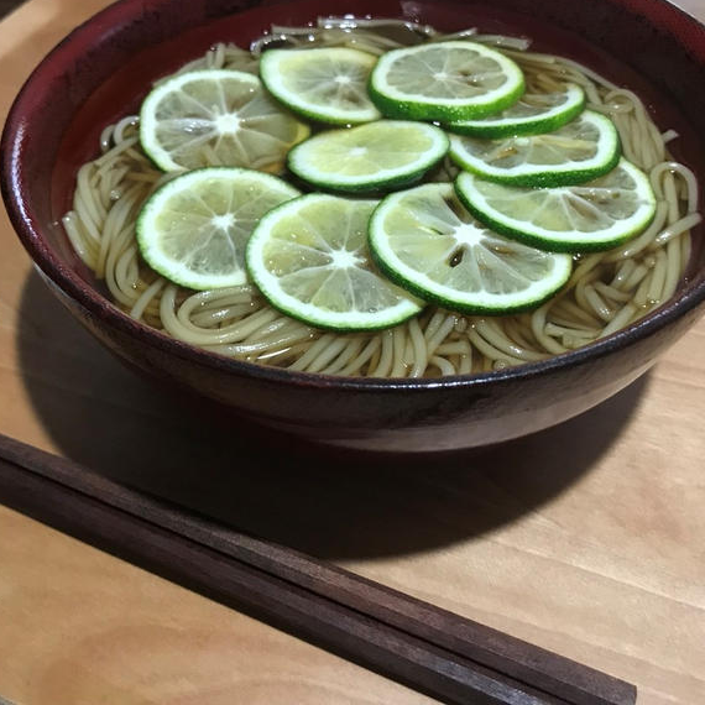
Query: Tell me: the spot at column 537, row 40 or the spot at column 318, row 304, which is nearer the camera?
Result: the spot at column 318, row 304
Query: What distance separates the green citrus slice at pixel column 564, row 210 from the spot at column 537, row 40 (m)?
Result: around 0.073 m
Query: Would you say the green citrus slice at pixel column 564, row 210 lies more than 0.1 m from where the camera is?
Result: yes
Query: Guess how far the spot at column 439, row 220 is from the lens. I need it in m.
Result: around 0.323 m
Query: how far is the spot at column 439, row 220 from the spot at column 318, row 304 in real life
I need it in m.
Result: around 0.039 m
